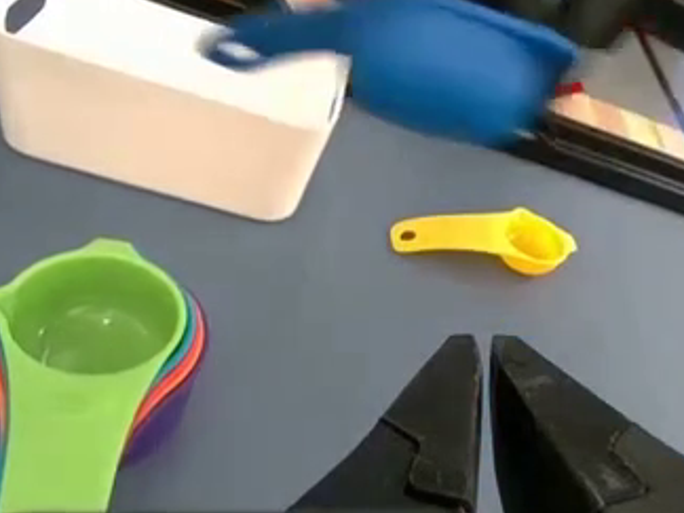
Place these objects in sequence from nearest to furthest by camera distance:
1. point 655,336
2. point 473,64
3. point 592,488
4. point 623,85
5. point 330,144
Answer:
1. point 592,488
2. point 473,64
3. point 655,336
4. point 330,144
5. point 623,85

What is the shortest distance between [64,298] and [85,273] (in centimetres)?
1.3

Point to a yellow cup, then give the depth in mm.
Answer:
[490,239], 465 mm

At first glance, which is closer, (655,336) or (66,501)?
(66,501)

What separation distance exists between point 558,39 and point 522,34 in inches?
0.43

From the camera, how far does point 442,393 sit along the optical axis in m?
0.083

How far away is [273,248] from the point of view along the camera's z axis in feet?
1.402

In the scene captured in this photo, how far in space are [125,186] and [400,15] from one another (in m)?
0.288

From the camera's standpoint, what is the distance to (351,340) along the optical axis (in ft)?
1.278

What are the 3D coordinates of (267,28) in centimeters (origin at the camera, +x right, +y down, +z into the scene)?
(-2.1, -6.6, 20.4)

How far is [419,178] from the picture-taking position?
0.530 m

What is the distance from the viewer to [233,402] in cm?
34.1

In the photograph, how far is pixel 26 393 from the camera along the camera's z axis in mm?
245

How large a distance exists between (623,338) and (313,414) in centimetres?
23.2

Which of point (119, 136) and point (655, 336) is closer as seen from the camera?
point (119, 136)

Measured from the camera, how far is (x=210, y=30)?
49.5 centimetres

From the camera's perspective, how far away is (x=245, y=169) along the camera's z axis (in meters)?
0.415

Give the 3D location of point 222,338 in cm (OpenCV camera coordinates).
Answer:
(-6.0, 4.2, 36.6)
